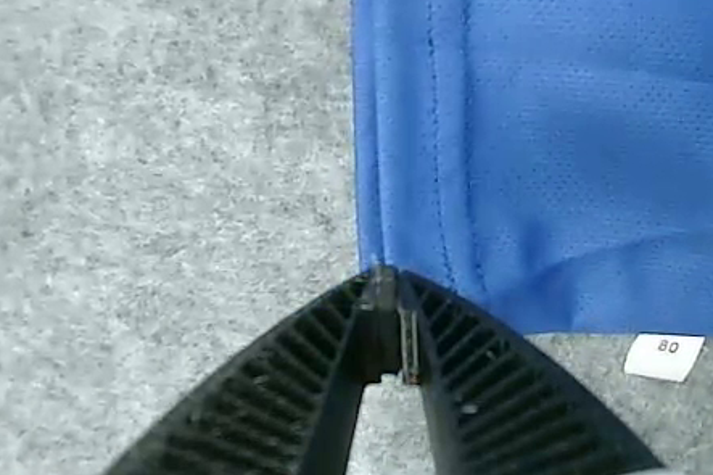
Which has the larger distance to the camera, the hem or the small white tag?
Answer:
the small white tag
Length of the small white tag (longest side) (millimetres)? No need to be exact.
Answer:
15 millimetres
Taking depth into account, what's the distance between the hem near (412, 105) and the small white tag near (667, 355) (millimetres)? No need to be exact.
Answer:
81 millimetres
